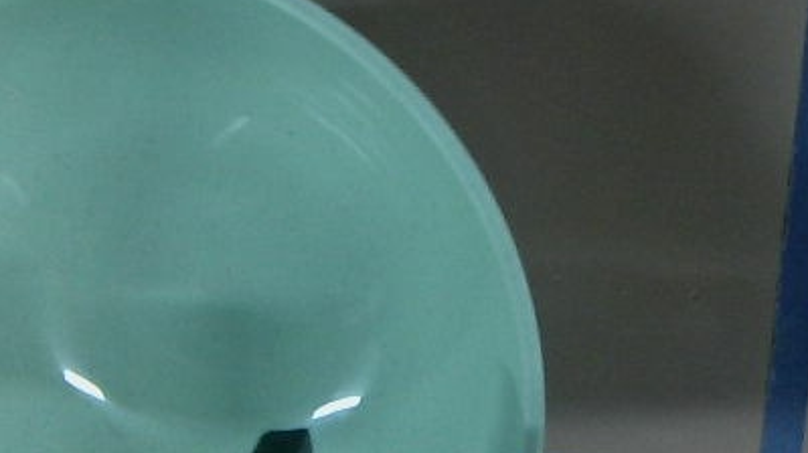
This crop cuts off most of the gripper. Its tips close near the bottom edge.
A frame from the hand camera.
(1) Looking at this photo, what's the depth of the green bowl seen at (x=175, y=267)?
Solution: approx. 8.0 in
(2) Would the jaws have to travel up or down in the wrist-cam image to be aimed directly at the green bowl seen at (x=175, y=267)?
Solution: up
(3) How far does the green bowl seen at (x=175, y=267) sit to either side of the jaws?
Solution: 3.5 in to the left
